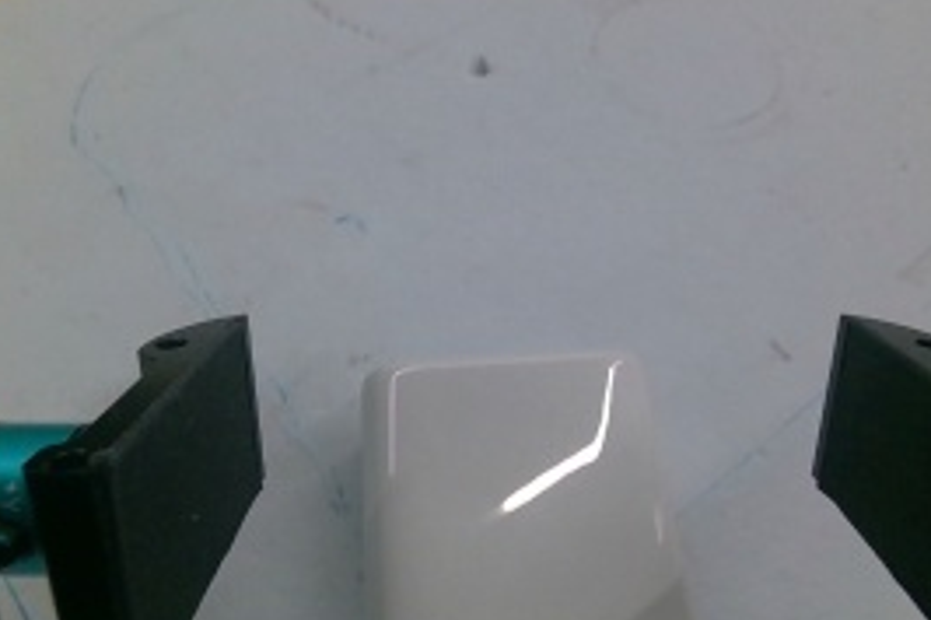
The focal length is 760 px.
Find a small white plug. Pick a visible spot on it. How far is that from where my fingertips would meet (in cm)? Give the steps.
Where the fingertips would meet: pixel (537, 404), depth: about 11.4 cm
Small white plug: pixel (523, 520), depth: about 11.2 cm
Ahead = object depth - fingertip depth = 11.2 - 11.4 = -0.2 cm
Right of the fingertips: about -0.2 cm
Down from the fingertips: about 1.7 cm
Straight-line distance = sqrt(ahead^2 + right^2 + down^2) = sqrt((-0.2)^2 + (-0.2)^2 + 1.7^2) = 1.7 cm
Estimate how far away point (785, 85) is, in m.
0.196
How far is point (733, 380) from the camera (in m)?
0.154
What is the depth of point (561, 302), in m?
0.161
